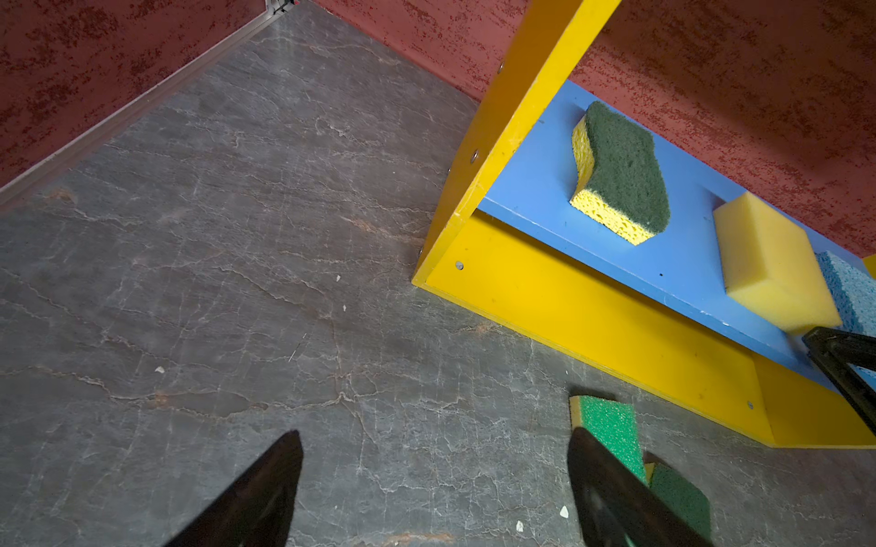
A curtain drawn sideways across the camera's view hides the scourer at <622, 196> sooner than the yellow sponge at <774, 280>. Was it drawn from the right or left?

left

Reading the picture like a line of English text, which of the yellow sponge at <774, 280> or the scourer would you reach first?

the scourer

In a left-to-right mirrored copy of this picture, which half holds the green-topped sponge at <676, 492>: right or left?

left

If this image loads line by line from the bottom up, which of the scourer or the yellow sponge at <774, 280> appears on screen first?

the yellow sponge

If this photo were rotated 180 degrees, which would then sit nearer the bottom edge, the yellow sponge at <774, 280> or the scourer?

the scourer

